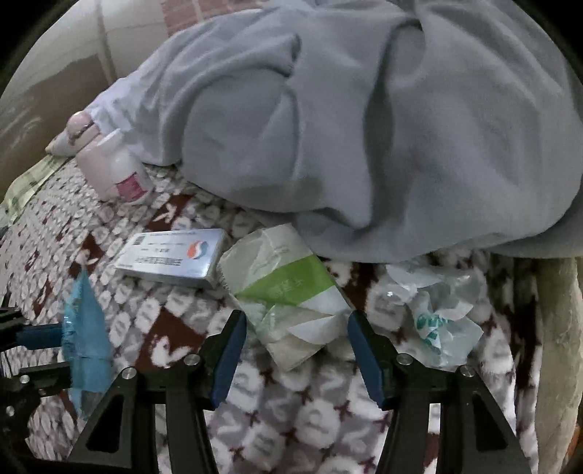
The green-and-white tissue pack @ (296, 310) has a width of 5.2 centimetres.
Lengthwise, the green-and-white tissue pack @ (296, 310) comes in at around 7.7 centimetres.
